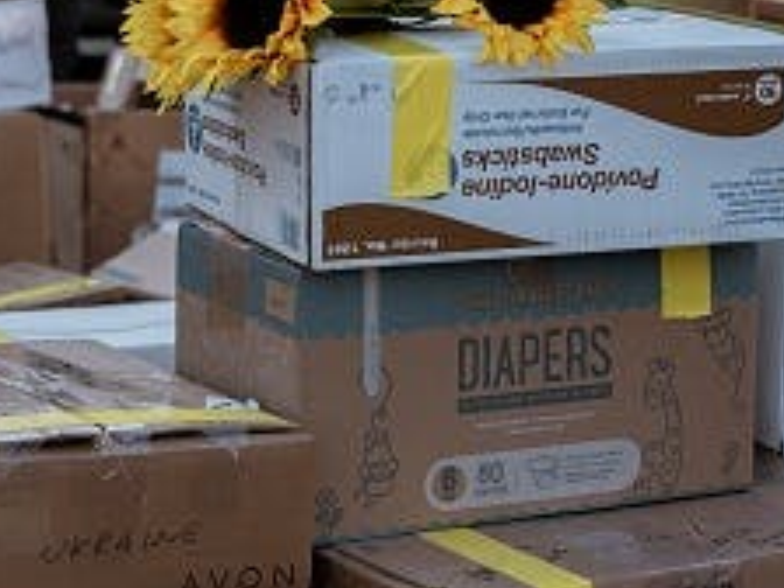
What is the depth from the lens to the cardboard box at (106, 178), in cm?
605.9
